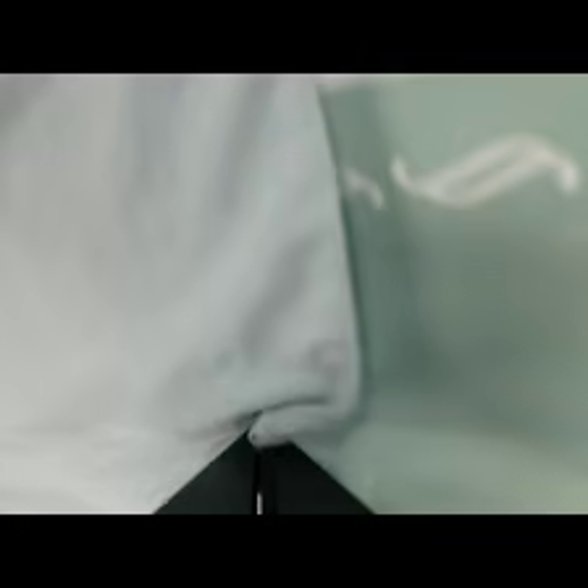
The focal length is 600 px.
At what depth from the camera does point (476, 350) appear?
135mm

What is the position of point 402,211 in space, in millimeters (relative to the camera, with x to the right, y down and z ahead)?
(32, -25, 129)

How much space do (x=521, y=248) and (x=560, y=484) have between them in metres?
0.058

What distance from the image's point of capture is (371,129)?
12.5cm

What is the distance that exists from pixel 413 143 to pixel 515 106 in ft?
0.065

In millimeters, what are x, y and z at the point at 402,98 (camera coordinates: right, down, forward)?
(29, -45, 119)

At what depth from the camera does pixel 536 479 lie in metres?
0.143

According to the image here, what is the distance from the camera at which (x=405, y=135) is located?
12.2 cm

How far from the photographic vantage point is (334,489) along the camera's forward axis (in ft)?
0.473

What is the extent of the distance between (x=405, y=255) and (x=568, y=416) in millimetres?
49

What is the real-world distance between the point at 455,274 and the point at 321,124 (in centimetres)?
4.3

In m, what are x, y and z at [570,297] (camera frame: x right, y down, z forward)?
(0.063, -0.006, 0.120)

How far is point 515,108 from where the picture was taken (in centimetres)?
11.0

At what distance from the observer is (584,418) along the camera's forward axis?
0.424 feet

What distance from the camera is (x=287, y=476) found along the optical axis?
0.503 feet

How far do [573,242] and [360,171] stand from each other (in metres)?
0.044

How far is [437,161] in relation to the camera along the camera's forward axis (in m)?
0.121
